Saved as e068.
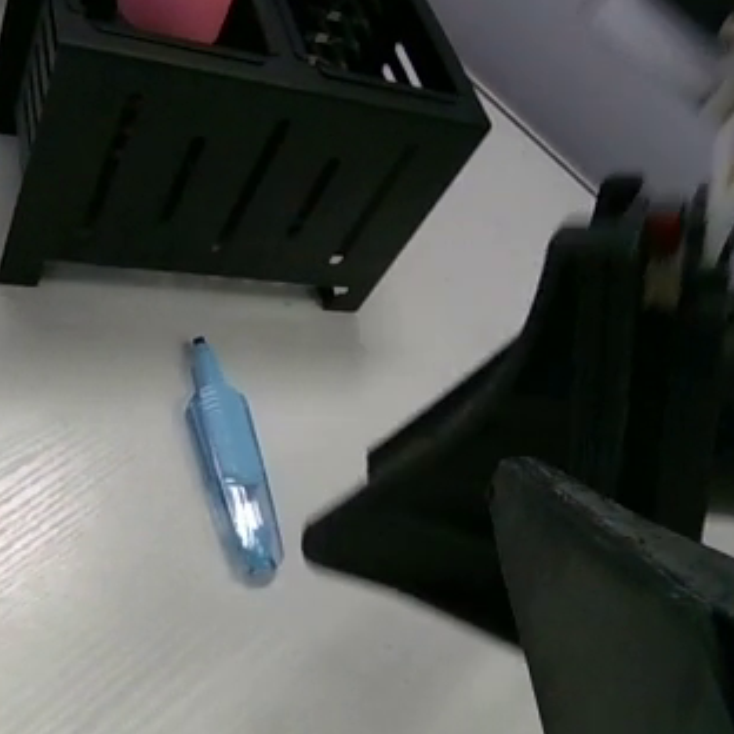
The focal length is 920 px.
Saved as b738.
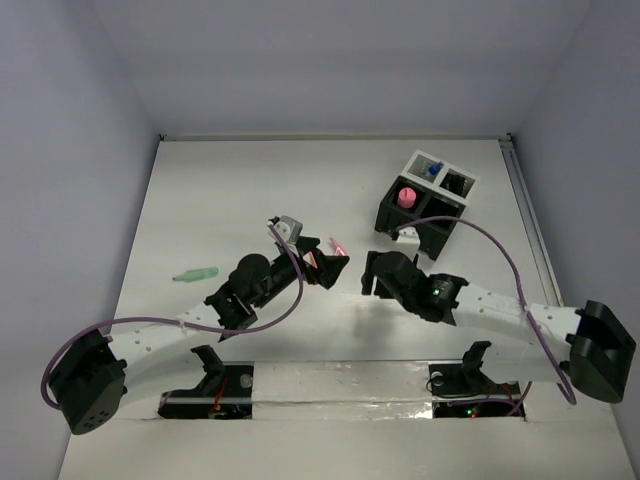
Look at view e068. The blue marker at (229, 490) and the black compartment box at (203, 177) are 0.129 m apart.
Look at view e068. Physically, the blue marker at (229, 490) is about 0.117 m in length.
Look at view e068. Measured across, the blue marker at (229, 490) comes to 0.026 m.
